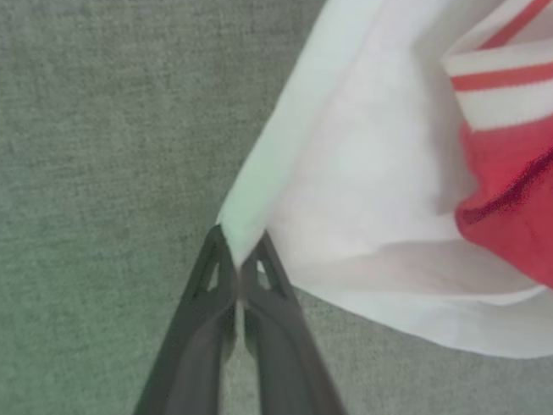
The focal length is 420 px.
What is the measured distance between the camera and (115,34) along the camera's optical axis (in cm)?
10.3

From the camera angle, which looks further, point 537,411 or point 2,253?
point 537,411

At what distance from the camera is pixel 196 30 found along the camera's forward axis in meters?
0.11

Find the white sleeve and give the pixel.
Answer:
(383, 169)

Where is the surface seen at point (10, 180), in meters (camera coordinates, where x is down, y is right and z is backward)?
(-0.007, -0.072, -0.107)

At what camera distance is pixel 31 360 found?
12.3 cm

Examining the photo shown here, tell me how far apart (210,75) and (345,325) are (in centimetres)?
9.1

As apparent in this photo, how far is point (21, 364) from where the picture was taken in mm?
123

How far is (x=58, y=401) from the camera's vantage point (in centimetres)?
12.9

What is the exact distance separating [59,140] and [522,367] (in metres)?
0.18

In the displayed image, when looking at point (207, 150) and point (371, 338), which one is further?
point (371, 338)

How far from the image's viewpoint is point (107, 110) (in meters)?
0.11

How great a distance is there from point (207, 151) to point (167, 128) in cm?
1.3

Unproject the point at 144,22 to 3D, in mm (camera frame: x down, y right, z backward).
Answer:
(-49, -35, -104)

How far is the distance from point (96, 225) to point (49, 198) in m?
0.01

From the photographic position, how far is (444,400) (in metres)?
0.16

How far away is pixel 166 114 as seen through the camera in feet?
0.36
